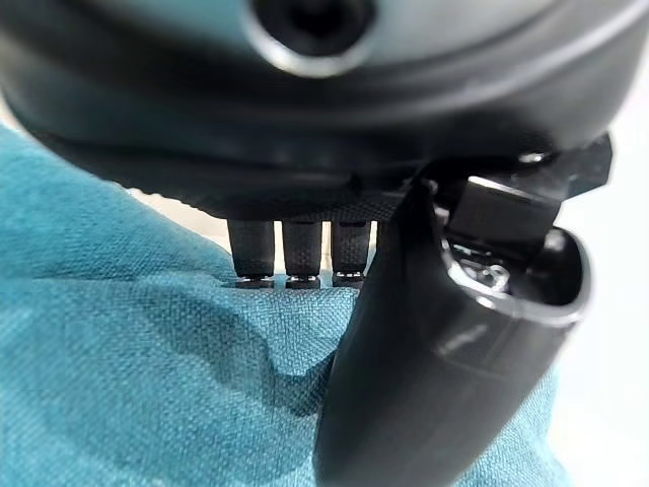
range delta the spot at (314,207) minus the spot at (229,24)	4.1 centimetres.
the spot at (385,411) depth	7.9 centimetres.
d_depth(the spot at (211,203), the spot at (411,156))	2.5 centimetres.
